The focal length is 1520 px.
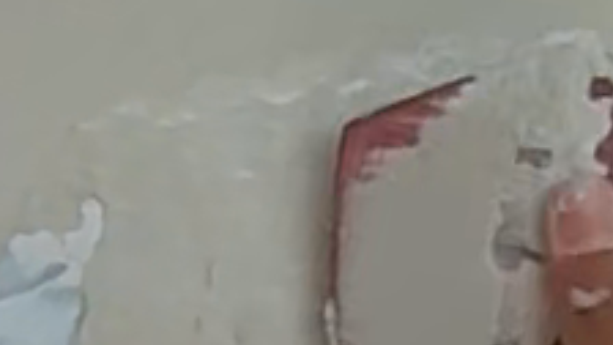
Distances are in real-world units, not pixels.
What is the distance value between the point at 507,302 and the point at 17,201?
4.51 inches

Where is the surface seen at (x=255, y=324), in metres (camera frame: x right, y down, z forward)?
(-0.012, 0.036, 0.364)

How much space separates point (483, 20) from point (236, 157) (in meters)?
0.070

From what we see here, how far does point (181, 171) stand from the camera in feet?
1.181

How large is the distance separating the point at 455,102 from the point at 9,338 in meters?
0.117

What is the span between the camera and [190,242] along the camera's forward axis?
1.183 ft

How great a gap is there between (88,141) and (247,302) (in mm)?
53

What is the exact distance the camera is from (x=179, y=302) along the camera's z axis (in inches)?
14.20

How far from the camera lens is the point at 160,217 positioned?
36.0 centimetres

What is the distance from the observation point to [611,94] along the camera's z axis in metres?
0.319

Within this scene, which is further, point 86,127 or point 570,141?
point 86,127

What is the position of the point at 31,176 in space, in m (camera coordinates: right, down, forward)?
(-0.063, 0.001, 0.354)

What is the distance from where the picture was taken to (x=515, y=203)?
0.329 m

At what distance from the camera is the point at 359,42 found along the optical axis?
36.9 centimetres

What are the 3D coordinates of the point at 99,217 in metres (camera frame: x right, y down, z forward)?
(-0.048, 0.011, 0.357)

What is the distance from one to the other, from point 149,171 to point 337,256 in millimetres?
50

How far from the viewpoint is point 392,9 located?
0.370 metres

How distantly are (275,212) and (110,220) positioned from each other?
39 mm

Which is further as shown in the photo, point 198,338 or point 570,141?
point 198,338

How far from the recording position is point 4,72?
13.90 inches
